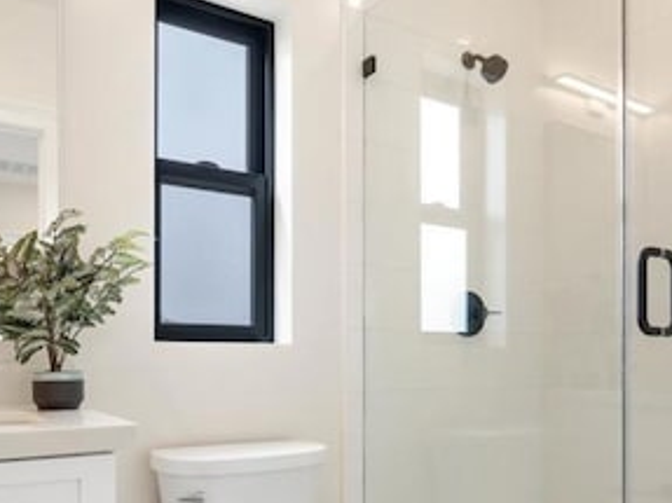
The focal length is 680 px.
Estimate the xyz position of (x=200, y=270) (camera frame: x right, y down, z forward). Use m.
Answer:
(-0.39, 0.06, 1.94)

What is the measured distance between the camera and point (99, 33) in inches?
69.3

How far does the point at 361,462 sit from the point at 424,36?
1.32 m

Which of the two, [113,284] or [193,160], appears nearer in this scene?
[113,284]

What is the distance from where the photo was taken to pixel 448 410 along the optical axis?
2028 millimetres

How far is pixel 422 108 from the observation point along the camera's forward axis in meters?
2.18

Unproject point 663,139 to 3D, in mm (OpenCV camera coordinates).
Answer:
(980, -324, 2106)

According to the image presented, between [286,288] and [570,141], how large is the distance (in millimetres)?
943

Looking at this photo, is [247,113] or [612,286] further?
[247,113]

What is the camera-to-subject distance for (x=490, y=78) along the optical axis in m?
2.21

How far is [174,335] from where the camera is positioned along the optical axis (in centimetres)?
184

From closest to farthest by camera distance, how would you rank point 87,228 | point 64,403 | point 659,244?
point 64,403 < point 87,228 < point 659,244

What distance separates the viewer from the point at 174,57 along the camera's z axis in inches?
80.5

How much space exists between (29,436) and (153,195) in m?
0.86

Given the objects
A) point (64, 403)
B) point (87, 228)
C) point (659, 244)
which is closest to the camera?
point (64, 403)

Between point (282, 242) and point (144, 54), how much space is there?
1.98 feet

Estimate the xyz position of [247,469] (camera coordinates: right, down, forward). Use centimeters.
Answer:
(-21, 52, 156)

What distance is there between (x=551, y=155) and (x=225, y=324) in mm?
1104

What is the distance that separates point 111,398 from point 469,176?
49.1 inches

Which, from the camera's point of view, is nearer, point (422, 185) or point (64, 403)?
point (64, 403)

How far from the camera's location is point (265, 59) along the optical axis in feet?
7.08

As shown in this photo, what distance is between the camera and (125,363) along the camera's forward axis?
1667mm

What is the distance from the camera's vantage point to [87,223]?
5.51 feet
